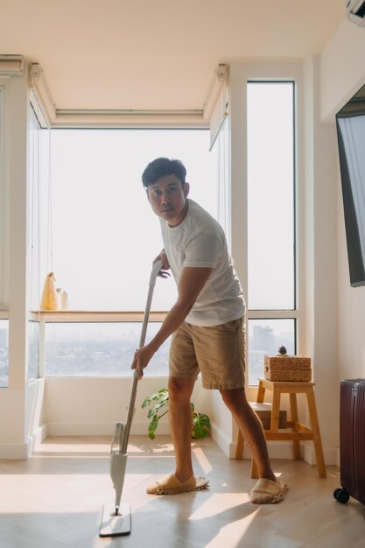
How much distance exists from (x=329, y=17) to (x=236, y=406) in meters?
1.93

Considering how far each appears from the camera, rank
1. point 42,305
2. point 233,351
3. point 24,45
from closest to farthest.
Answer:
point 233,351 → point 24,45 → point 42,305

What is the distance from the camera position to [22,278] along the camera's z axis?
373cm

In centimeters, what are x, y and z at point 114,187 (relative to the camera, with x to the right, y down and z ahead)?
(-49, -61, 470)

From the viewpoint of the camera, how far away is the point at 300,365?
335 centimetres

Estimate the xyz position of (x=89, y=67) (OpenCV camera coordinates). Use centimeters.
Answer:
(-55, -122, 392)

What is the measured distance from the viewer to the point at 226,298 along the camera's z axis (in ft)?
9.39

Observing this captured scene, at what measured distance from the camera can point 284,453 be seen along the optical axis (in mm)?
3592

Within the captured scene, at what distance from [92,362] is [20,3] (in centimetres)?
237

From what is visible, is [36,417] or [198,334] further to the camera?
[36,417]

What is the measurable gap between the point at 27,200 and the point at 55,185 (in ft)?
2.82

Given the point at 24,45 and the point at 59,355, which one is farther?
the point at 59,355

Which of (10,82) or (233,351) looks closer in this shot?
(233,351)

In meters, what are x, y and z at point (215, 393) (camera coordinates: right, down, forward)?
(0.22, 0.78, 4.30)

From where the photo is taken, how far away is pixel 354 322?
330cm

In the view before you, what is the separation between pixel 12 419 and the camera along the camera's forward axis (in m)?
3.67

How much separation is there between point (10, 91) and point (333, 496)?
2.74 metres

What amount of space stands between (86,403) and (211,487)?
1652 millimetres

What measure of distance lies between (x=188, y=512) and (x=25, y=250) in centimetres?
182

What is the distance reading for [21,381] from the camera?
3.72m

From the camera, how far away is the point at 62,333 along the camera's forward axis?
4.52 metres

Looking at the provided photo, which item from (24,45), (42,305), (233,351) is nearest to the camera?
(233,351)

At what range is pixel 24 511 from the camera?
264cm
